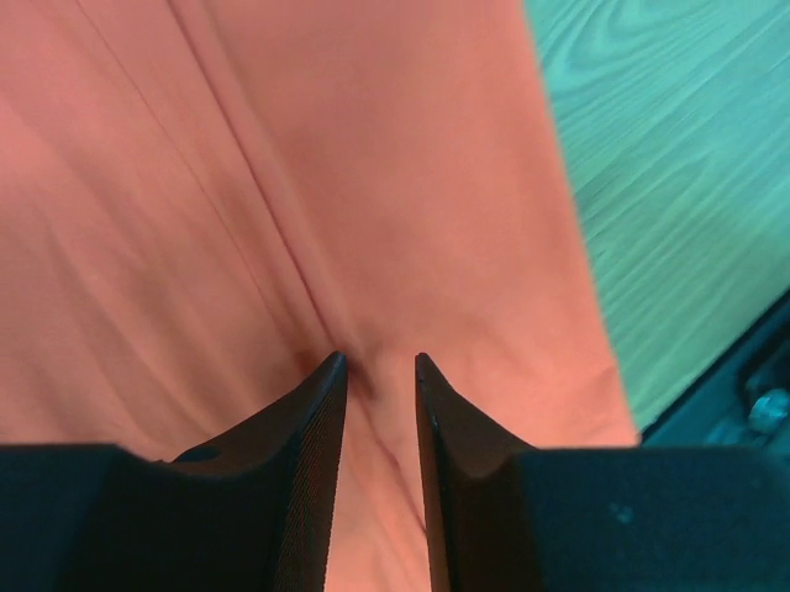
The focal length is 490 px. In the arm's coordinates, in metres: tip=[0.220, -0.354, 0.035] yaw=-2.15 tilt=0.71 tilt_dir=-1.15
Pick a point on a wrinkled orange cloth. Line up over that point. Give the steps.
Wrinkled orange cloth: pixel (251, 188)
Where the gripper would land: (354, 340)
Offset right in the image ≈ -0.030 m
Offset up in the image ≈ 0.052 m
Image right, in the arm's axes = (cos(yaw), sin(yaw)) = (cos(-2.15), sin(-2.15)) = (-0.547, -0.837)
Image up, in the arm's axes = (-sin(yaw), cos(yaw)) = (0.837, -0.547)
Move = offset right · image right + offset up · image up = -0.030 · (-0.547, -0.837) + 0.052 · (0.837, -0.547) = (0.060, -0.003) m
New position = tip + move = (0.220, -0.354) + (0.060, -0.003) = (0.280, -0.357) m
Distance to move = √(0.060² + (-0.003)²) = 0.060 m
Lined up before moving (within 0.02 m)? 0.060 ≥ 0.02, so no
